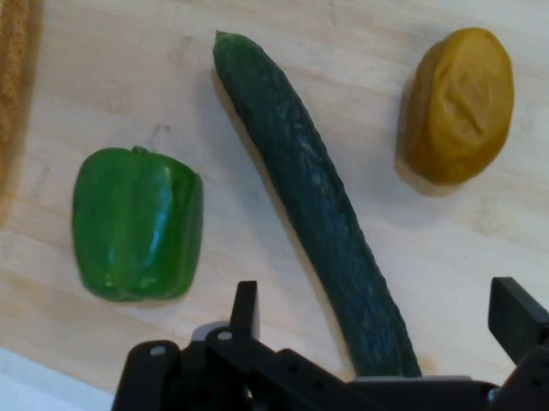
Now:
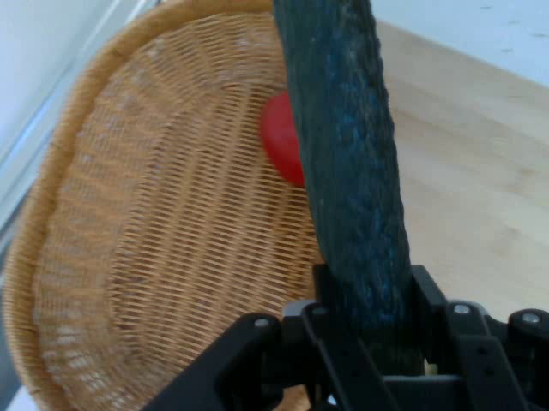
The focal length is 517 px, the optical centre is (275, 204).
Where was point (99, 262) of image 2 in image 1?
out of view
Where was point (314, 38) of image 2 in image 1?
moved
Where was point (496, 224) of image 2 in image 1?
[174, 35]
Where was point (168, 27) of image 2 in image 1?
out of view
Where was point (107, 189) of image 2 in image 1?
out of view
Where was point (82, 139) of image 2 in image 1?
out of view
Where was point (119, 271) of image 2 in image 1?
out of view
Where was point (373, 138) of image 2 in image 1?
moved
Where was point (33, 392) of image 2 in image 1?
out of view
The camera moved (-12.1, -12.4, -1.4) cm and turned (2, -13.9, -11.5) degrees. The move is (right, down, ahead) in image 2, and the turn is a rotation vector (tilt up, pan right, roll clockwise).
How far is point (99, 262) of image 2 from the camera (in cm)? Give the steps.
In image 1: out of view, so can't triangulate
Depth by eye ≈ 43.2 cm
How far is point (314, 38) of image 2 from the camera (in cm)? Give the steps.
In image 1: it moved, so can't triangulate
Depth by eye ≈ 14.9 cm
